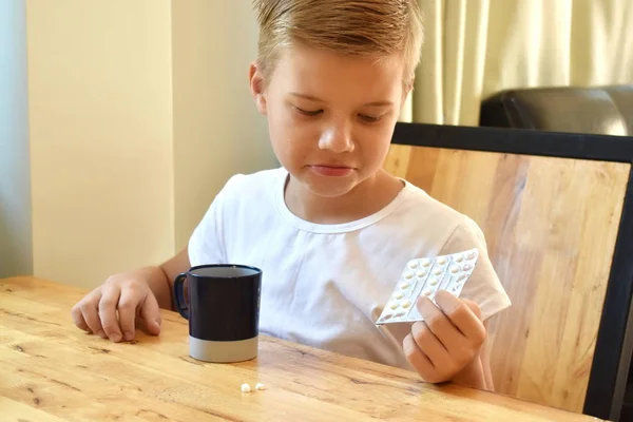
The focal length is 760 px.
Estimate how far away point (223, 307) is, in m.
0.82
